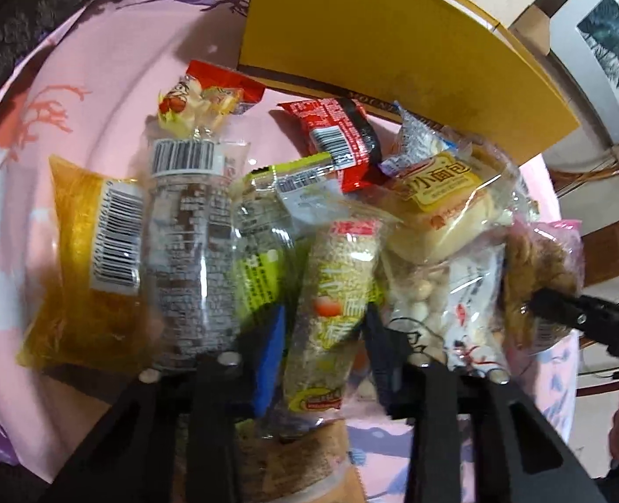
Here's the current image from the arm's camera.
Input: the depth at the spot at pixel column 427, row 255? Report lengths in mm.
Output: 116
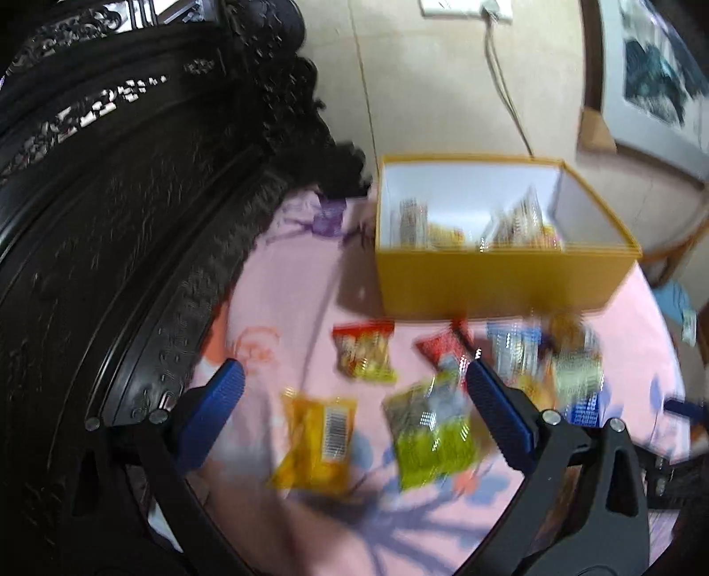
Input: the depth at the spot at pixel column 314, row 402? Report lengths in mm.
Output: 239
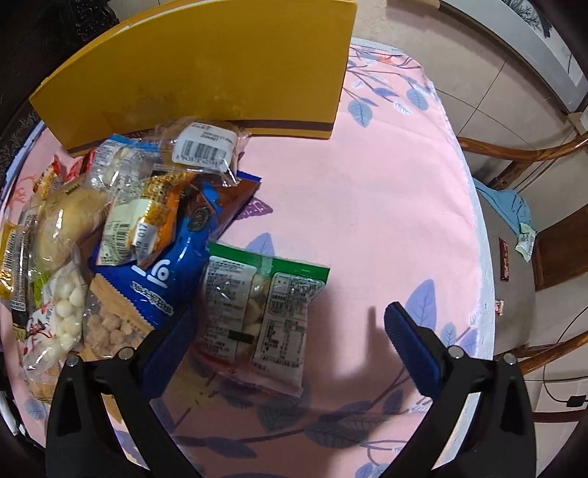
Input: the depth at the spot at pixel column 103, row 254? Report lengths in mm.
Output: 98
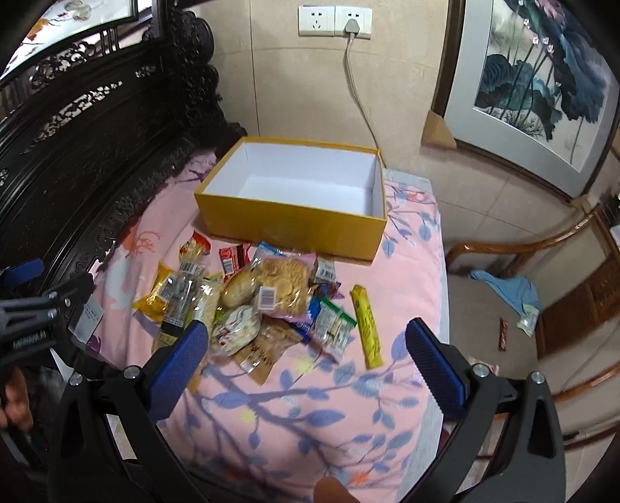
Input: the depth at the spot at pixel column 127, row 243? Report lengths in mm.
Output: 458
